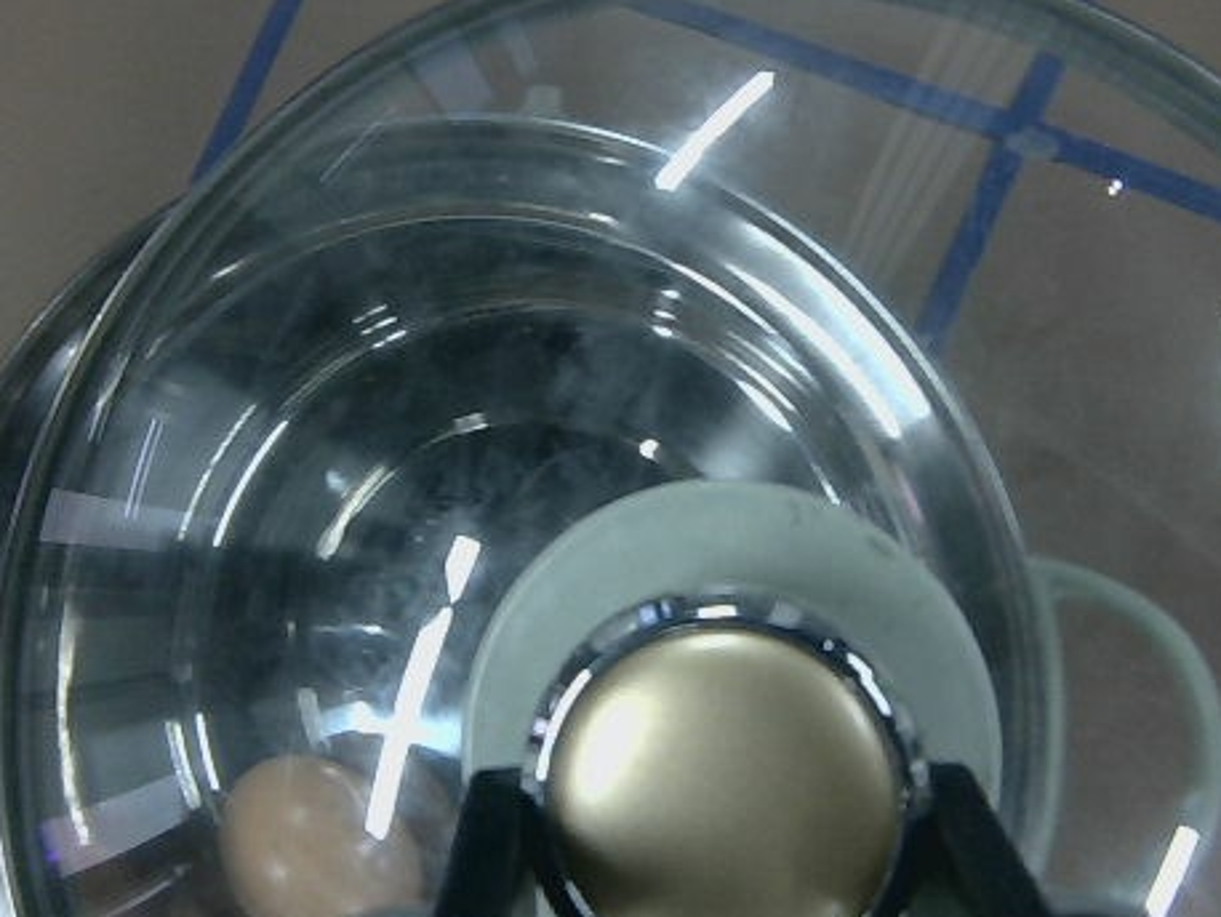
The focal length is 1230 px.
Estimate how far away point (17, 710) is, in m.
0.206
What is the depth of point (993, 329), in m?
0.379
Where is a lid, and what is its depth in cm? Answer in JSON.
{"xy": [894, 329], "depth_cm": 24.0}
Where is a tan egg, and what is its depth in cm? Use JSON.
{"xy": [302, 859], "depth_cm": 23.0}
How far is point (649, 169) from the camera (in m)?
0.233
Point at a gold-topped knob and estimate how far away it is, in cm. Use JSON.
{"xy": [721, 769], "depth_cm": 14.4}
